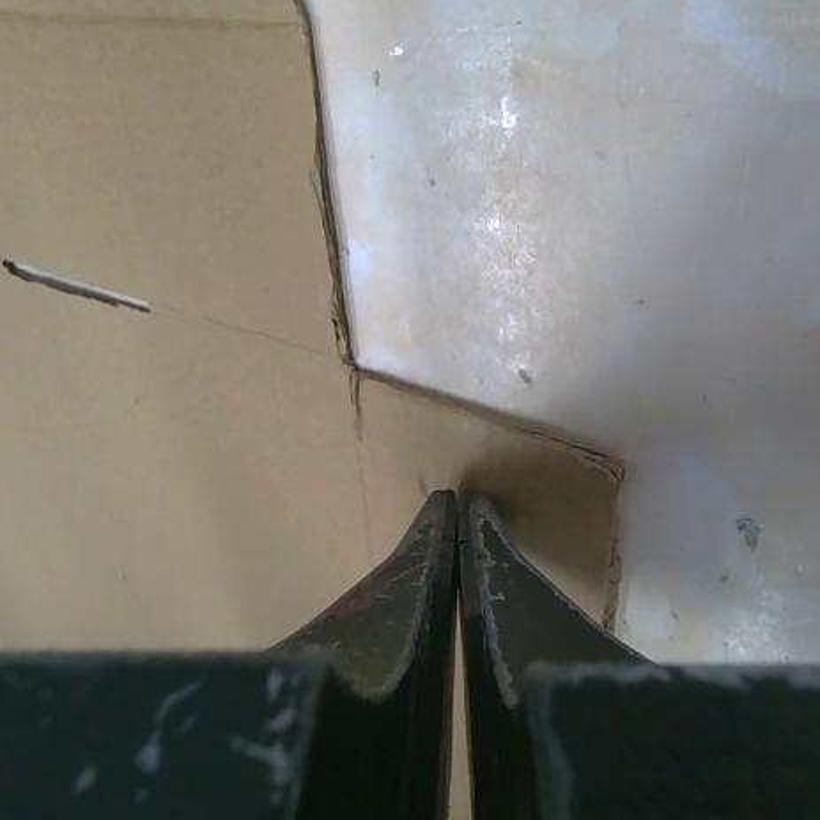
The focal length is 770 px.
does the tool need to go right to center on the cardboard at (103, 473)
No.
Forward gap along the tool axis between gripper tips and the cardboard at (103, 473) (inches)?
2.2
